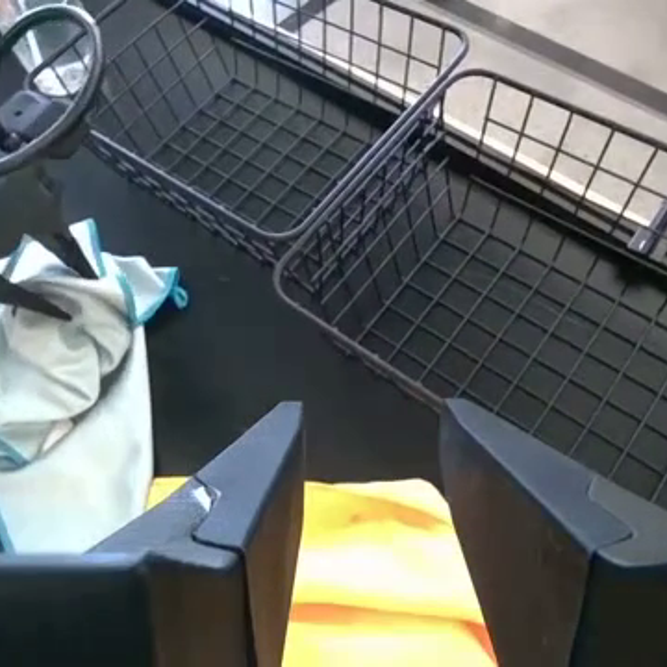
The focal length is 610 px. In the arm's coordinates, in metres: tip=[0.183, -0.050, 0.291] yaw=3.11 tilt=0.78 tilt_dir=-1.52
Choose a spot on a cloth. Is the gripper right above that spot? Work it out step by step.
Cloth: at (13, 404)
Going straight down, the gripper lands at: (385, 548)
Offset right in the picture ≈ -0.243 m
Offset up in the picture ≈ 0.088 m
Picture right, in the arm's axes = (cos(yaw), sin(yaw)) = (cos(3.11), sin(3.11)) = (-1.000, 0.032)
Picture up, in the arm's axes = (-sin(yaw), cos(yaw)) = (-0.032, -1.000)
Move = offset right × picture right + offset up × picture up = -0.243 × (-1.000, 0.032) + 0.088 × (-0.032, -1.000) = (0.240, -0.096) m
New position = tip + move = (0.183, -0.050) + (0.240, -0.096) = (0.423, -0.146) m
Length of the move = √(0.240² + (-0.096)²) = 0.258 m
Lined up (within 0.02 m)? 0.258 ≥ 0.02, so no
